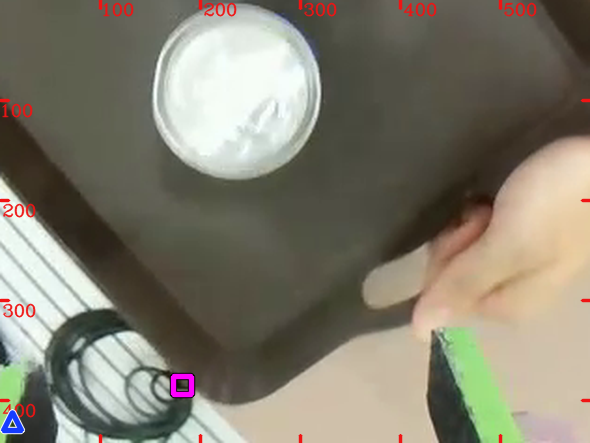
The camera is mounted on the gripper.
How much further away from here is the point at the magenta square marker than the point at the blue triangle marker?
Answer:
0.640 metres.
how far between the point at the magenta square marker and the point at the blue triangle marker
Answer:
0.662 metres.
